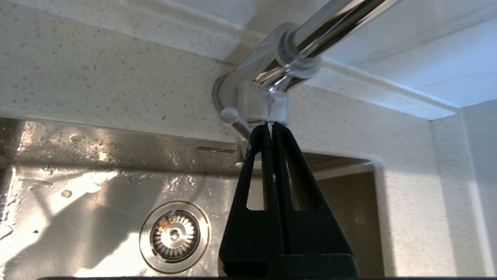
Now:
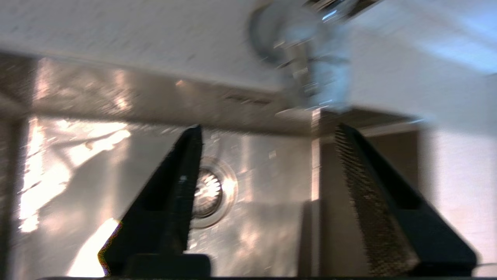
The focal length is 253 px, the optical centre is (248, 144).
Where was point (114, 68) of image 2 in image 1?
[96, 127]
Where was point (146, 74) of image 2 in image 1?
[124, 132]
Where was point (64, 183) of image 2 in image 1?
[39, 232]
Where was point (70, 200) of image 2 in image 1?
[41, 250]
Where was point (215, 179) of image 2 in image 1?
[189, 222]
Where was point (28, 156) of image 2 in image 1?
[5, 205]
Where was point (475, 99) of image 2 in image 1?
[418, 142]
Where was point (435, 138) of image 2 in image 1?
[386, 178]
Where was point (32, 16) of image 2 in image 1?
[30, 91]
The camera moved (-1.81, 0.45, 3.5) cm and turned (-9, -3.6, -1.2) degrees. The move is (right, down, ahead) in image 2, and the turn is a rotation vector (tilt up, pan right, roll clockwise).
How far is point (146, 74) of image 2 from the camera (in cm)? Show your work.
Same point in image 1: (124, 132)
Lens distortion: small
Corrected for the turn = (124, 132) rotated by (9, 3.6, 1.2) degrees = (142, 90)
Disparity in y = 90 - 74 = 16 px
Pixels from centre = 90 - 144 = -54 px
Depth = (focal length * move down - pixels from centre * move ahead) / disparity = (253 * 0.45 - (-54) * 3.5) / 16 = (113.85 - (-189)) / 16 = 302.85 / 16 = 18.9 cm
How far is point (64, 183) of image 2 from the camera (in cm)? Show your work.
Same point in image 1: (39, 232)
Lens distortion: small
Corrected for the turn = (39, 232) rotated by (9, 3.6, 1.2) degrees = (70, 183)
Disparity in x = 70 - 64 = 6 px, too small to triangulate
Depth ~ 33.7 cm
